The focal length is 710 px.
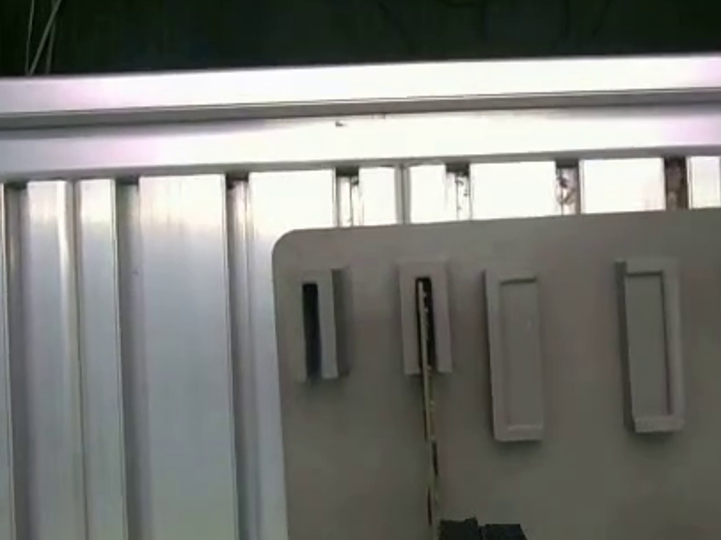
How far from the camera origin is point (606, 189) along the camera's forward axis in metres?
0.248

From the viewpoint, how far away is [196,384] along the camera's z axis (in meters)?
0.258

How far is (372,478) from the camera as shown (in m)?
0.244

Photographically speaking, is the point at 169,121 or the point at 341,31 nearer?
the point at 169,121

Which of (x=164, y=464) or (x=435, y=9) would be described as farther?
(x=435, y=9)

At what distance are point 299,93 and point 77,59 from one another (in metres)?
0.992

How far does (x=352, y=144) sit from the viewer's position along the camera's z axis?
0.257 metres

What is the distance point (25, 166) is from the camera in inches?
10.44

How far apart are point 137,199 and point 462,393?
0.137m

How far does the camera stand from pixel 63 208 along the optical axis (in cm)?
26.4

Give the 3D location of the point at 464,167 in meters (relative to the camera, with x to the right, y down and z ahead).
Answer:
(0.038, -0.037, 0.256)

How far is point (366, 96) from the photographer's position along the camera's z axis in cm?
25.5

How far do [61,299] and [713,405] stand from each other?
0.235m

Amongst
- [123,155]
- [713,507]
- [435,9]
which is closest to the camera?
[713,507]

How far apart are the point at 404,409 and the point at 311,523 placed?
5.1 centimetres

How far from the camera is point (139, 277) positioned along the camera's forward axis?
0.264 m

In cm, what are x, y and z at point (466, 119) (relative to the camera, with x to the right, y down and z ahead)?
(3.9, -5.5, 25.5)

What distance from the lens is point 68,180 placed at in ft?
0.873

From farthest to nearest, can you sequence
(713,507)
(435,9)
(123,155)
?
(435,9) > (123,155) > (713,507)

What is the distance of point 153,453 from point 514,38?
0.961 metres

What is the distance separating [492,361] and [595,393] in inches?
1.59

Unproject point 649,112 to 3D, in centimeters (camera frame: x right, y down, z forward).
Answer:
(10.6, -5.8, 24.9)

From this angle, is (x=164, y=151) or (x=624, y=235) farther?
(x=164, y=151)
